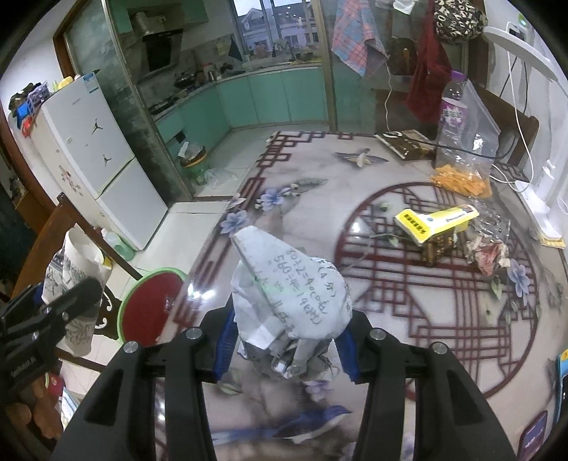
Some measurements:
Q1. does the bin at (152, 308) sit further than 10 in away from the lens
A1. yes

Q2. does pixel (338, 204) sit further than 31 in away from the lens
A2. no

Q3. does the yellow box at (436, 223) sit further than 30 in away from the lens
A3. no

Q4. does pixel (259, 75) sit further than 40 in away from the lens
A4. yes

